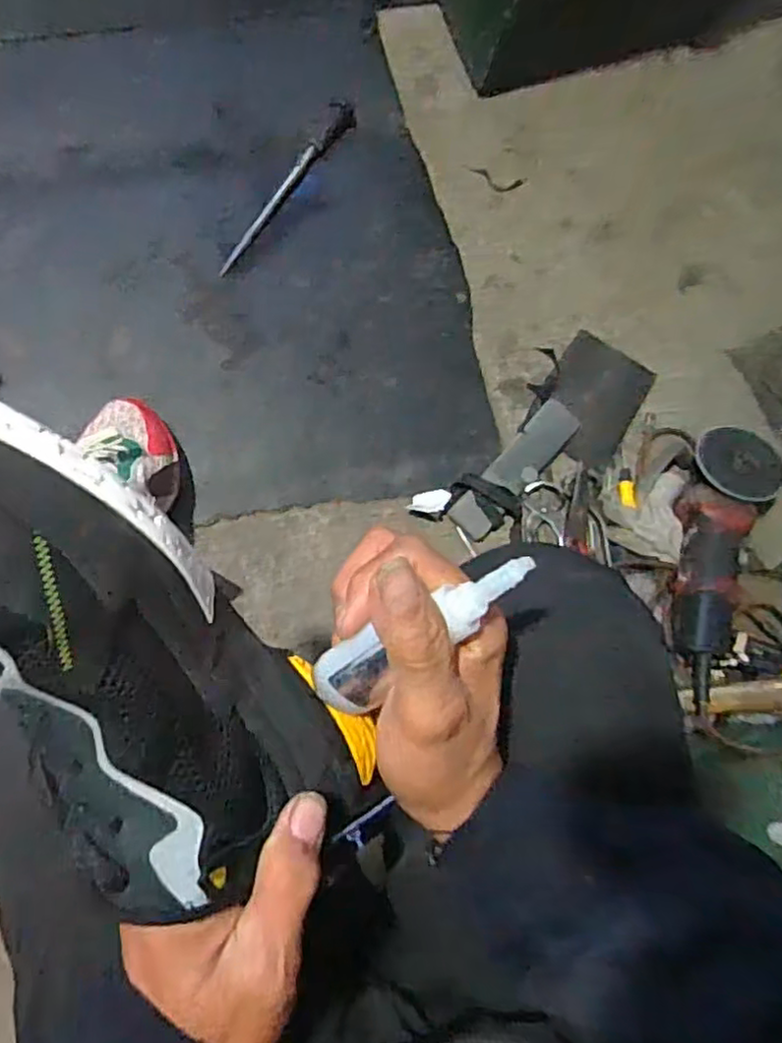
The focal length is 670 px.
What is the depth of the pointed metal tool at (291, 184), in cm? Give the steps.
Opposite edges: (355, 111), (220, 269)
Actual size parallel to the image plane ≈ 24.4 cm
Size in the image = sqrt((355 - 220)^2 + (269 - 111)^2) = 208 px
Distance = focal length * actual size / size in the image = 670 * 24.4 / 208 = 78.6 cm
